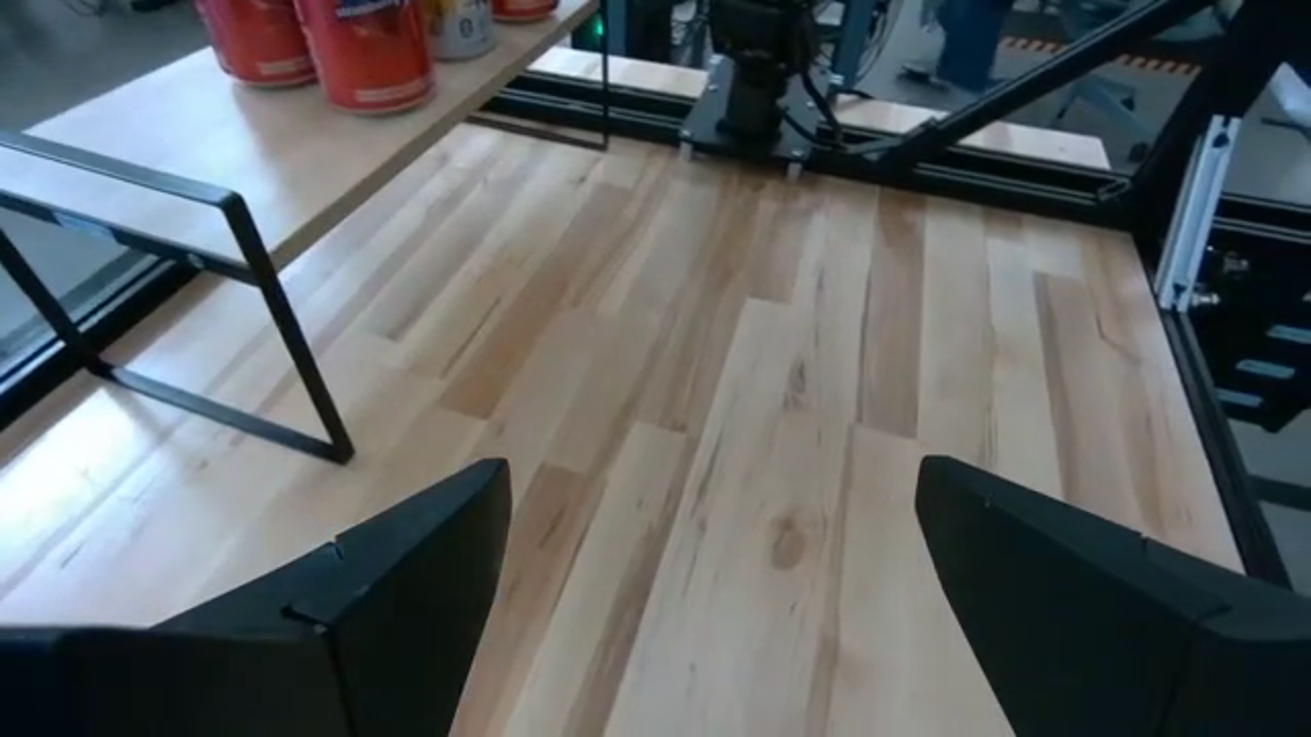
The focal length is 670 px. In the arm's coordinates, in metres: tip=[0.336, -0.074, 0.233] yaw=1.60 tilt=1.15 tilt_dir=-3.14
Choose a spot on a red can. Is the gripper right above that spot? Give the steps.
Red can: at (365, 33)
Where the gripper would land: below the picture
Gap right in the picture ≈ -0.167 m
Gap up in the picture ≈ 0.313 m
Picture right, in the arm's axes = (cos(yaw), sin(yaw)) = (cos(1.60), sin(1.60)) = (-0.029, 1.000)
Picture up, in the arm's axes = (-sin(yaw), cos(yaw)) = (-1.000, -0.029)
Move = gap right × picture right + gap up × picture up = -0.167 × (-0.029, 1.000) + 0.313 × (-1.000, -0.029) = (-0.308, -0.176) m
New position = tip + move = (0.336, -0.074) + (-0.308, -0.176) = (0.028, -0.250) m
Distance to move = √((-0.308)² + (-0.176)²) = 0.355 m
Lined up (within 0.02 m)? 0.355 ≥ 0.02, so no
